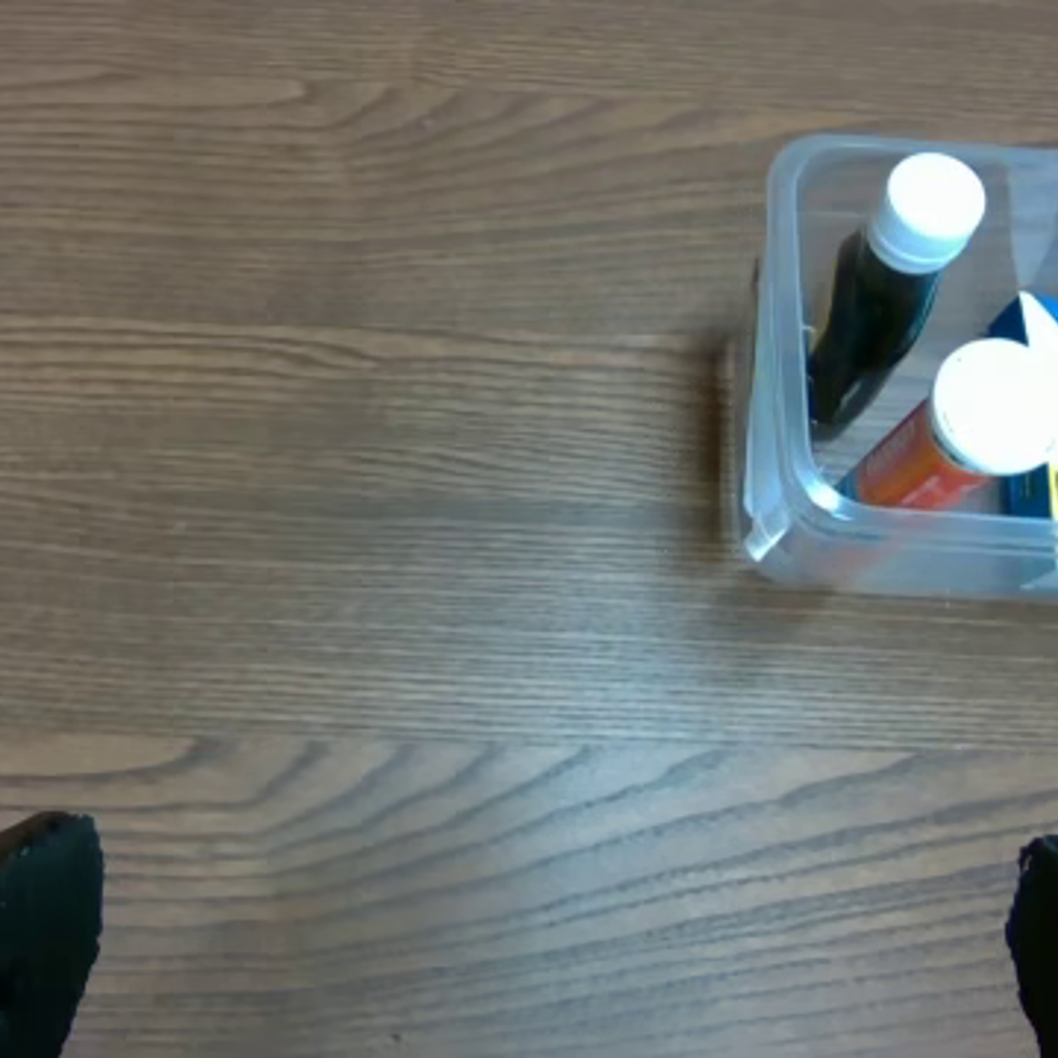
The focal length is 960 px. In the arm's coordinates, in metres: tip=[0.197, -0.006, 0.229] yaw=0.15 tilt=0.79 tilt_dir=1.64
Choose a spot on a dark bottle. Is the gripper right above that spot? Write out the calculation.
Dark bottle: at (891, 260)
Spot straight below the gripper: (491, 858)
Offset right in the picture ≈ 0.115 m
Offset up in the picture ≈ 0.175 m
Picture right, in the arm's axes = (cos(yaw), sin(yaw)) = (cos(0.15), sin(0.15)) = (0.989, 0.149)
Picture up, in the arm's axes = (-sin(yaw), cos(yaw)) = (-0.149, 0.989)
Move = offset right × picture right + offset up × picture up = 0.115 × (0.989, 0.149) + 0.175 × (-0.149, 0.989) = (0.088, 0.190) m
Goal = tip + move = (0.197, -0.006) + (0.088, 0.190) = (0.285, 0.184) m
Length of the move = √(0.088² + 0.190²) = 0.209 m
Lined up (within 0.02 m)? 0.209 ≥ 0.02, so no
